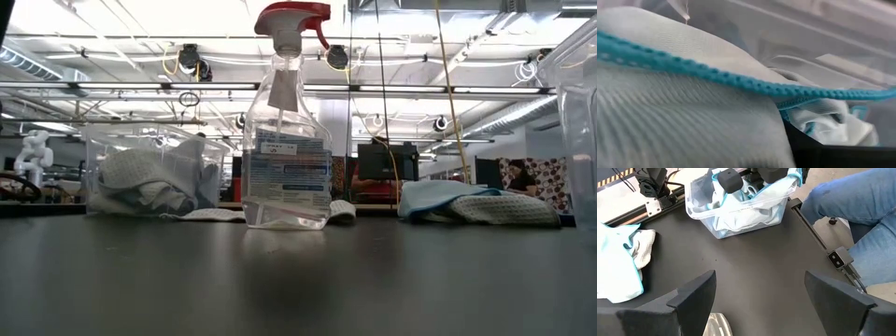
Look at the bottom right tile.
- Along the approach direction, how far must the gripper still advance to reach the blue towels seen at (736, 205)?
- About 0.261m along the axis.
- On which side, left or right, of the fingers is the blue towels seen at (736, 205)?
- Hmm, left.
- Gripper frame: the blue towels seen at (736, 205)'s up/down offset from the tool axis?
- 0.040m up in the tool frame.
